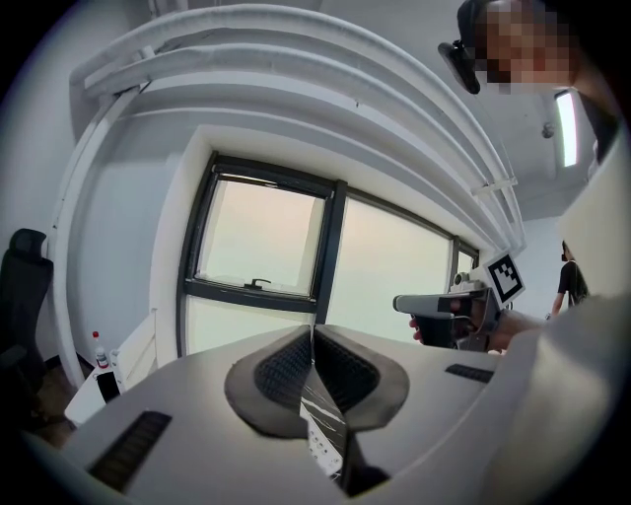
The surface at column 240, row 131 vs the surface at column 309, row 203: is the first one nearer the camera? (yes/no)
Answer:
yes
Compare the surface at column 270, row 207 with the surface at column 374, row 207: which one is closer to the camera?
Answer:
It's the surface at column 270, row 207.
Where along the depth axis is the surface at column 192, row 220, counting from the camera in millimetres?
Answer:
Approximately 747 mm.
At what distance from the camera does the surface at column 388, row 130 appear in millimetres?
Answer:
It's 696 mm away.
